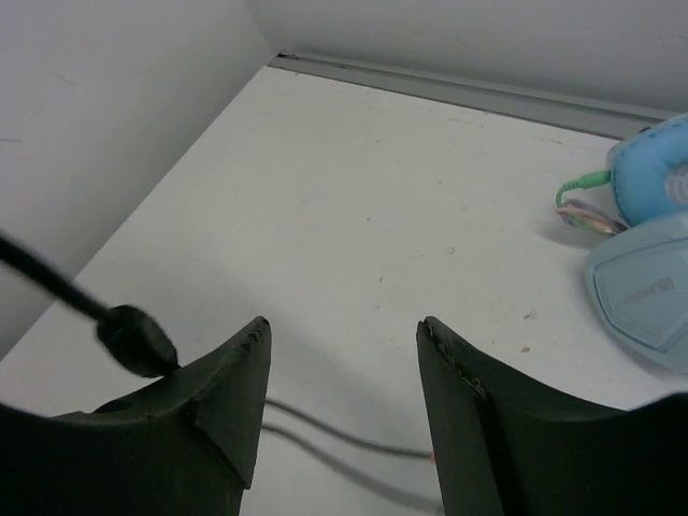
From the camera's point of view, is the spot at pixel (266, 460) or the spot at pixel (237, 354) farther away?

spot at pixel (266, 460)

The spot at pixel (633, 87) — depth in mm? Leave out the unit.

399

Estimate the camera's range to the spot at pixel (272, 434). I need it in mm. Leave out the unit.

363

What distance separates the spot at pixel (557, 185) from the camera in mm? Leave out the unit.

371

Does the spot at pixel (526, 181) fall at a range of less than 180mm from the camera? Answer yes or no.

no

depth from camera for the spot at pixel (368, 295)
I need it in mm. Leave out the unit.

394

